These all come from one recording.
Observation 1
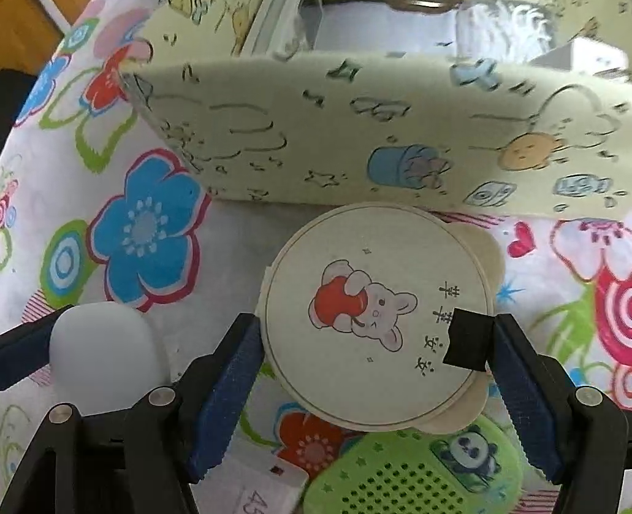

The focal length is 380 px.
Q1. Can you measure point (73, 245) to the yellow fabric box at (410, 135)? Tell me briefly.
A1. Around 8.1in.

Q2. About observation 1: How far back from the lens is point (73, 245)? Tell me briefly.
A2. Somewhere near 7.9in.

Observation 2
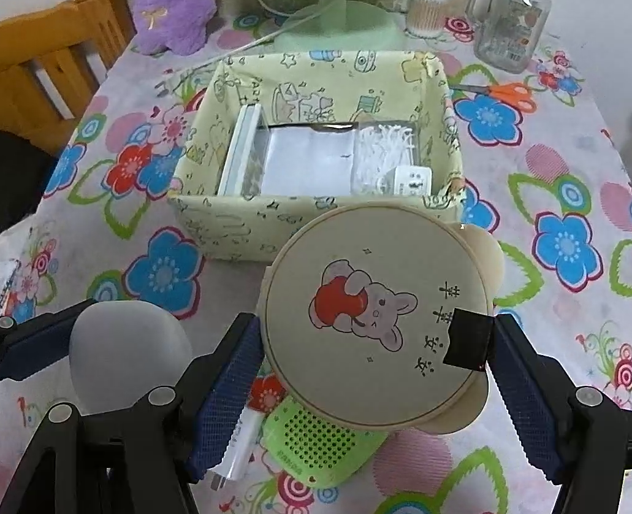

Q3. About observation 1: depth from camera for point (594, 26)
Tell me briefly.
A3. 4.7in.

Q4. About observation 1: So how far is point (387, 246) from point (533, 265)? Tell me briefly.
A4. About 3.4in.

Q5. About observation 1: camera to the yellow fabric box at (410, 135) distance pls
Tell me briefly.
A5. It's roughly 4.2in from the lens.

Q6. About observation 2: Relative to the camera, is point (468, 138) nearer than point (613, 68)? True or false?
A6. True.

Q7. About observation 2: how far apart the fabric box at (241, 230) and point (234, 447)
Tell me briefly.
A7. 6.0in

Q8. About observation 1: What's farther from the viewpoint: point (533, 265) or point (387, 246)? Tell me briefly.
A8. Point (533, 265) is the more distant one.

